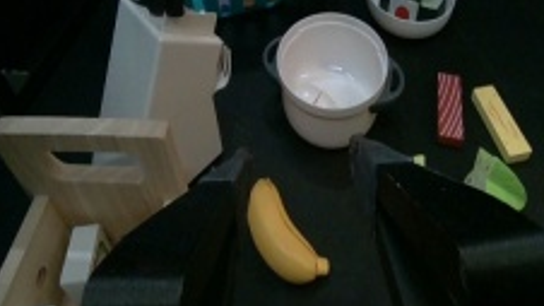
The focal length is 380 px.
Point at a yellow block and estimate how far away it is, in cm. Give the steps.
Position in the image: (499, 124)
Opposite edges: (488, 130), (512, 118)
Apparent span = sqrt((512 - 488)^2 + (130 - 118)^2) = 27 px
Actual span: about 2.8 cm
Depth = focal length * actual span / apparent span = 380 * 2.8 / 27 = 39.4 cm
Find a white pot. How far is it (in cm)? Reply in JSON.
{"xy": [333, 71], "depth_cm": 45.0}
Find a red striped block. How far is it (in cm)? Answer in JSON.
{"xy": [451, 128], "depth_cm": 40.1}
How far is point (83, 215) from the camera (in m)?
0.30
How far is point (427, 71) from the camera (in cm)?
46.2
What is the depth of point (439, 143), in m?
0.40
